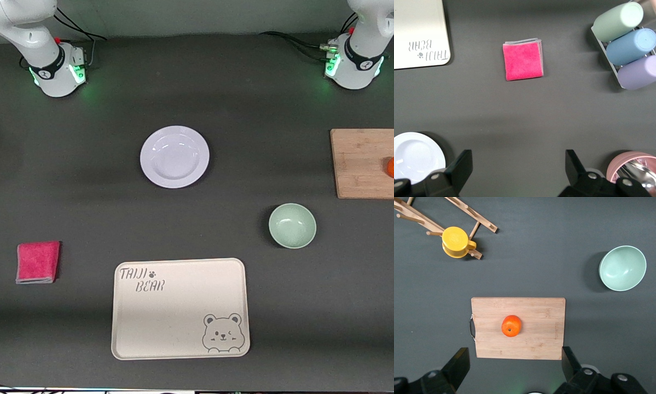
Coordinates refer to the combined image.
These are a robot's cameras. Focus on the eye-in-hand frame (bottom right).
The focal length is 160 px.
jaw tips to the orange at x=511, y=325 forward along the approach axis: 35 centimeters.
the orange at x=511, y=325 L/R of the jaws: Left.
